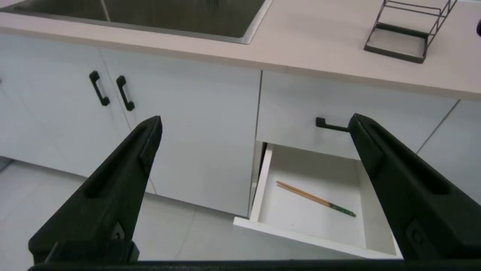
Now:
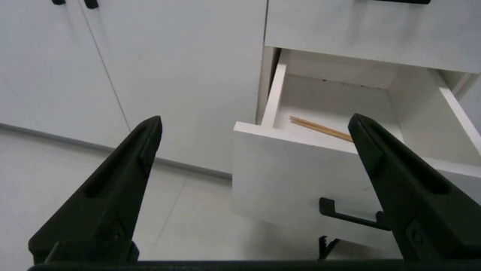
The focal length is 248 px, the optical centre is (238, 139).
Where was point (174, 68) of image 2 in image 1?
[189, 146]
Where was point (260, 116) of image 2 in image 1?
[254, 179]
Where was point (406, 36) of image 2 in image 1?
[354, 145]
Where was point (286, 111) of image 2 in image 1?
[274, 175]
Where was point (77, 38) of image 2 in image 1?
[114, 122]
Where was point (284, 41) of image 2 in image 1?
[270, 139]
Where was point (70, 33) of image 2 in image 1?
[110, 119]
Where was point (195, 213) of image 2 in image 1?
[202, 244]
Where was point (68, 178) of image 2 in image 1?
hidden
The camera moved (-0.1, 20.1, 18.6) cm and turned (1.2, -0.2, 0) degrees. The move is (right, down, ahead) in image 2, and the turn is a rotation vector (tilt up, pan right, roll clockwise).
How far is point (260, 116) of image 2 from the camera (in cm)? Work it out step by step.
Match in image 1: (254, 179)
Lens distortion: small
Corrected for the turn = (254, 179) rotated by (-1.2, 0.2, 0) degrees = (255, 184)
Shift in y = 184 - 116 = 68 px
Pixels from centre = 184 - 139 = 45 px
Depth = (focal length × move down - pixels from centre × move ahead) / shift = (248 × 20.1 - 45 × 18.6) / 68 = (4984.8 - 837) / 68 = 4147.8 / 68 = 61.0 cm
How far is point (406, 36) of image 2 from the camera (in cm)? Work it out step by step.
Match in image 1: (354, 145)
Lens distortion: small
Corrected for the turn = (354, 145) rotated by (-1.2, 0.2, 0) degrees = (355, 150)
Shift in y = 150 - 36 = 114 px
Pixels from centre = 150 - 139 = 11 px
Depth = (focal length × move down - pixels from centre × move ahead) / shift = (248 × 20.1 - 11 × 18.6) / 114 = (4984.8 - 204.6) / 114 = 4780.2 / 114 = 41.9 cm
